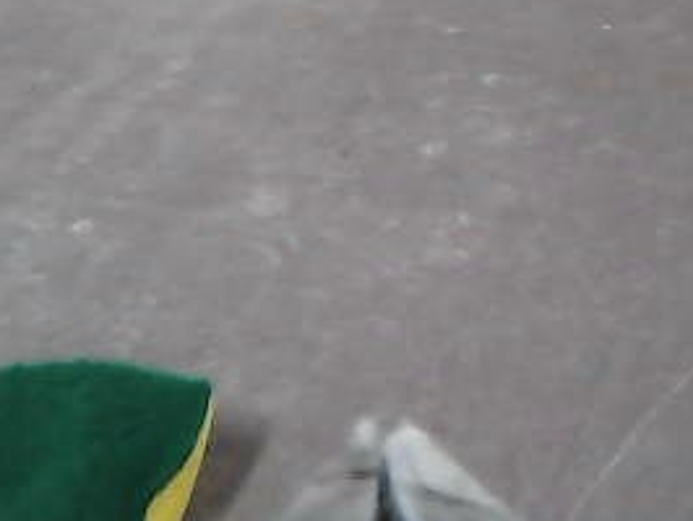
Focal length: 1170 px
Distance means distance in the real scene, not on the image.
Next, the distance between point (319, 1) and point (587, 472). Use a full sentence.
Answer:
From point (319, 1) to point (587, 472) it is 42.8 cm.
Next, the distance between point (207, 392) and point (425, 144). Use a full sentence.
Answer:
From point (207, 392) to point (425, 144) it is 23.3 cm.
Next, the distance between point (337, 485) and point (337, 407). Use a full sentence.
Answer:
From point (337, 485) to point (337, 407) it is 27.0 cm.
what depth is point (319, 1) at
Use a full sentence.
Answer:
The distance between the lens and point (319, 1) is 70.9 cm.
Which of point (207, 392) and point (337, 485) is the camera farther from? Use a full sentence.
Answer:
From the camera's viewpoint, the farther of point (207, 392) and point (337, 485) is point (207, 392).
